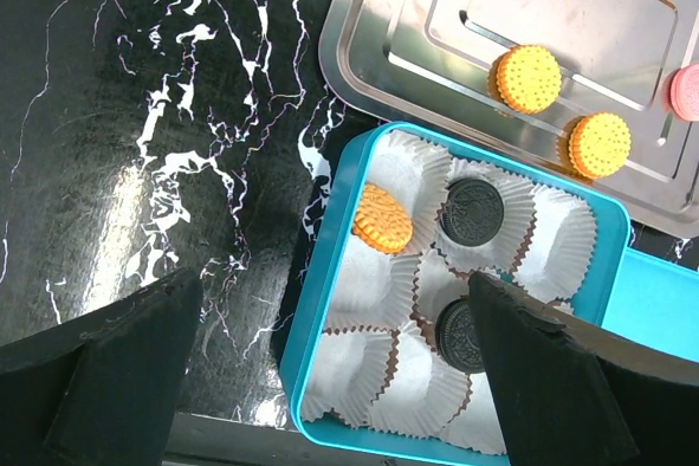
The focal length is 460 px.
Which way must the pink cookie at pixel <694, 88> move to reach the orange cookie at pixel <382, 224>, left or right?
left
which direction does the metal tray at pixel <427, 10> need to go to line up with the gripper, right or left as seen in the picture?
left
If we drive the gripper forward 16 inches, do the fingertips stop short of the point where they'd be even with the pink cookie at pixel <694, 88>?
No
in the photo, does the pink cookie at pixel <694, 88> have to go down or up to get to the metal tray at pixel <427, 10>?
up
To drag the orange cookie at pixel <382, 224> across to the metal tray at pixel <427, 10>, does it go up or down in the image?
up
